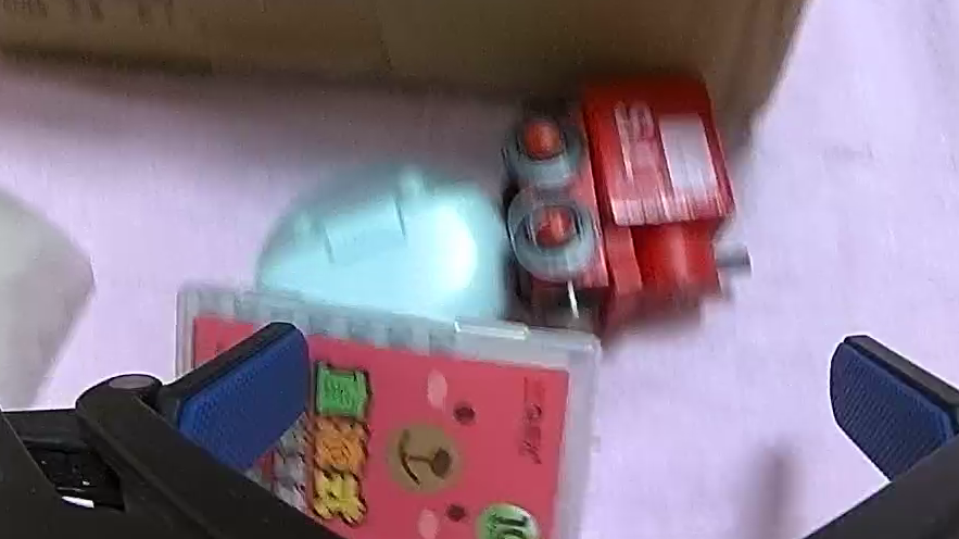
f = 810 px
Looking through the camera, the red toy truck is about 17.2 cm away.
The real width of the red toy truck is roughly 4.8 cm.
